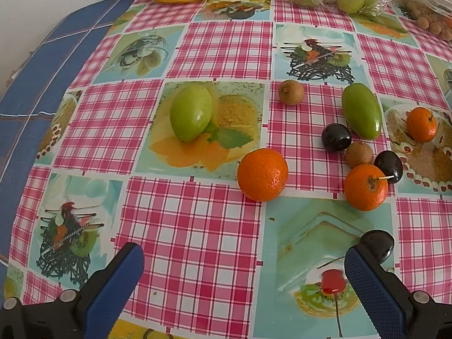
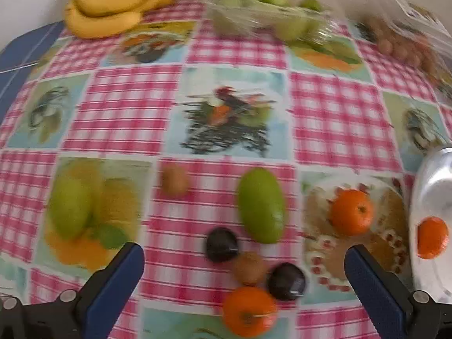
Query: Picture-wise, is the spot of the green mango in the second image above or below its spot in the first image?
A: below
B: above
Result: A: below
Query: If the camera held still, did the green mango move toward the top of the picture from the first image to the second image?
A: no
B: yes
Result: A: no
